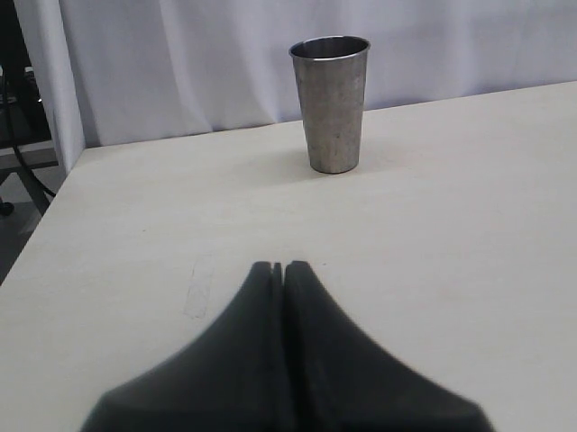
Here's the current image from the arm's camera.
Q: How far from the camera would you say the steel cup seen at x=333, y=108 is (inches)? Digits only.
A: 19.1
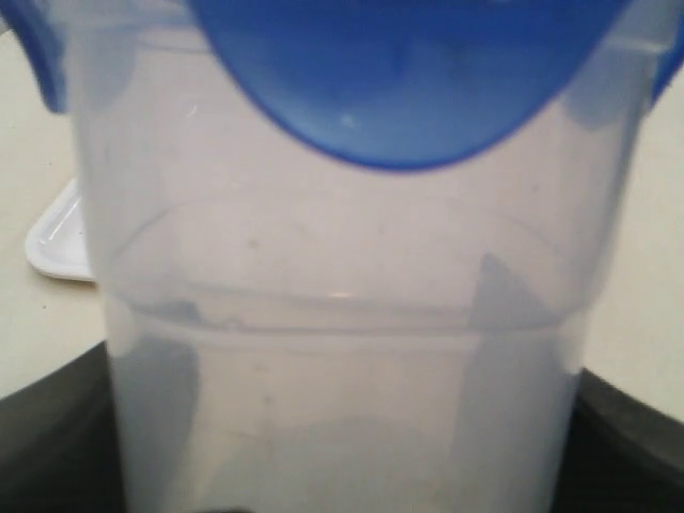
Q: How far from the camera would you say the point at x=29, y=129 is (inches)? Digits only.
A: 15.4
